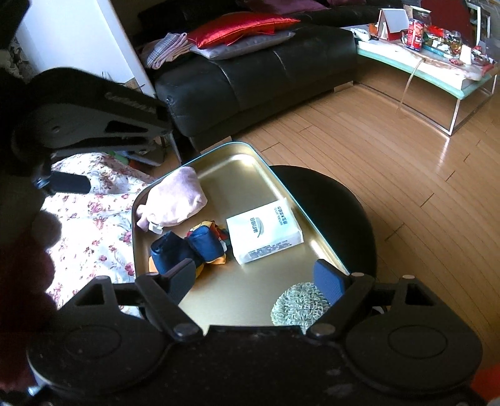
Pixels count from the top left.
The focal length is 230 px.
### Viewing this photo the right way up, on which side of the pink soft pouch does the white tissue pack appear: left or right?
right

### If the pink soft pouch were slid straight toward the white tissue pack, would it move right or left across the image?
right

